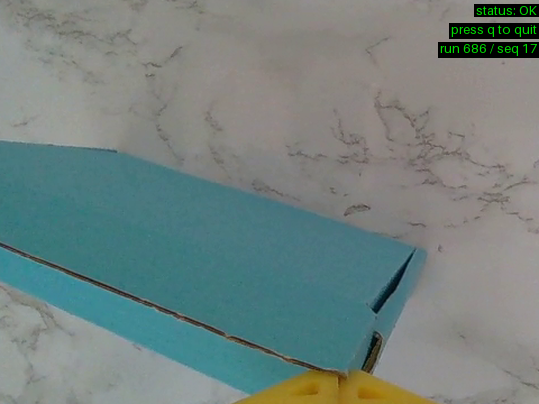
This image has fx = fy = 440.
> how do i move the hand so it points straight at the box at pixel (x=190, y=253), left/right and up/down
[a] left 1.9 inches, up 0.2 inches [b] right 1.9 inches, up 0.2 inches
[a] left 1.9 inches, up 0.2 inches
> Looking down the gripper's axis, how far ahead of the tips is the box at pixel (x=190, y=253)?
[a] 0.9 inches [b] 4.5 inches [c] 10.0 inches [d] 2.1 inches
[d] 2.1 inches
